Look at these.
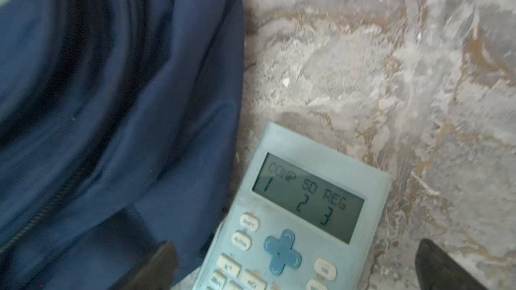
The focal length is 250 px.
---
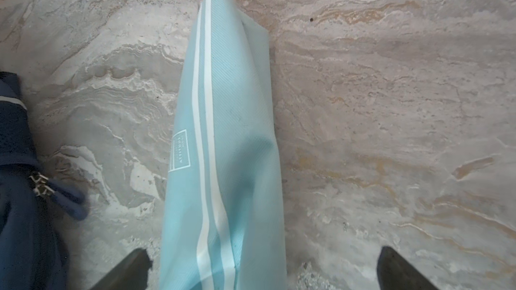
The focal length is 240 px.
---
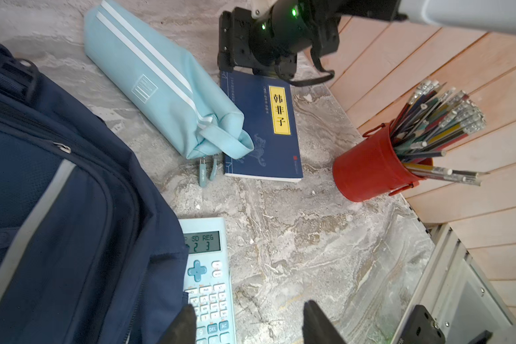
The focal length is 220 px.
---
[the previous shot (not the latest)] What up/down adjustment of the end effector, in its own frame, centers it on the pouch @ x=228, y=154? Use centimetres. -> 1.4 centimetres up in the wrist view.
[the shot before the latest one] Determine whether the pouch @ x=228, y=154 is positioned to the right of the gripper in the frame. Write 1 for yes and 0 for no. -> 0
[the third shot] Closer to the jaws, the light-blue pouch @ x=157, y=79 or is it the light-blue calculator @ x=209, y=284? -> The light-blue calculator is nearer.
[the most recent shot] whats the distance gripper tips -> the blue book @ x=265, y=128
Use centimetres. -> About 31.5 centimetres.
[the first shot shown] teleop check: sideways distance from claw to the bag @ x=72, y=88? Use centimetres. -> 8.4 centimetres left to line up with the bag @ x=72, y=88.
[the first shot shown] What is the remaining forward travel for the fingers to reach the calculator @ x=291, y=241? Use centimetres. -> About 2.9 centimetres.
